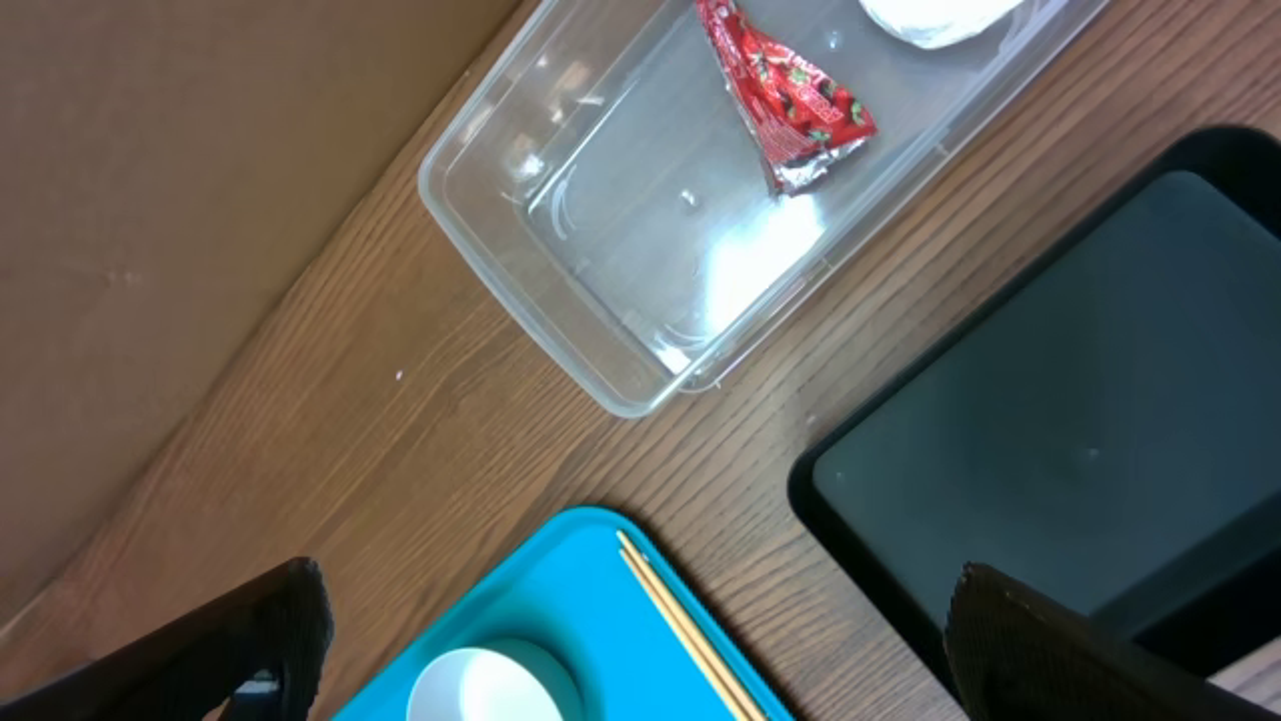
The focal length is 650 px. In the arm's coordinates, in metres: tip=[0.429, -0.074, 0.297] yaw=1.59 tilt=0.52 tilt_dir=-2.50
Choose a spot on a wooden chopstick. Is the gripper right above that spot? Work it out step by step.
Wooden chopstick: pixel (709, 661)
Spot straight below the gripper: (800, 409)
Gap right in the image ≈ -0.052 m
Gap up in the image ≈ -0.157 m
Image right, in the arm's axes = (cos(yaw), sin(yaw)) = (cos(1.59), sin(1.59)) = (-0.019, 1.000)
Image up, in the arm's axes = (-sin(yaw), cos(yaw)) = (-1.000, -0.019)
Move = gap right × image right + gap up × image up = -0.052 × (-0.019, 1.000) + (-0.157) × (-1.000, -0.019) = (0.158, -0.049) m
New position = tip + move = (0.429, -0.074) + (0.158, -0.049) = (0.587, -0.123) m
Length of the move = √(0.158² + (-0.049)²) = 0.165 m
Lined up (within 0.02 m)? 0.165 ≥ 0.02, so no
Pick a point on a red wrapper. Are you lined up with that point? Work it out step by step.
Red wrapper: pixel (807, 119)
Spot straight below the gripper: (800, 409)
Gap right in the image ≈ 0.004 m
Gap up in the image ≈ 0.165 m
Image right, in the arm's axes = (cos(yaw), sin(yaw)) = (cos(1.59), sin(1.59)) = (-0.019, 1.000)
Image up, in the arm's axes = (-sin(yaw), cos(yaw)) = (-1.000, -0.019)
Move = gap right × image right + gap up × image up = 0.004 × (-0.019, 1.000) + 0.165 × (-1.000, -0.019) = (-0.165, 0.001) m
New position = tip + move = (0.429, -0.074) + (-0.165, 0.001) = (0.264, -0.073) m
Length of the move = √((-0.165)² + 0.001²) = 0.165 m
Lined up (within 0.02 m)? 0.165 ≥ 0.02, so no
